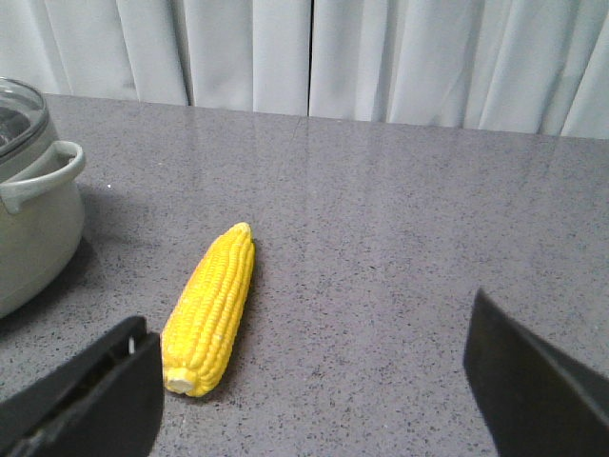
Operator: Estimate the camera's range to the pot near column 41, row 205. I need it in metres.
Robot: 0.362 metres.
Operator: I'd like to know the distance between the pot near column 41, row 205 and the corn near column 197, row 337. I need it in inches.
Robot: 6.4 inches.
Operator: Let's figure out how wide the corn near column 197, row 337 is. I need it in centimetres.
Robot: 4.7 centimetres.
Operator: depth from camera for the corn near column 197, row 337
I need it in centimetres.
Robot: 31.8 centimetres.
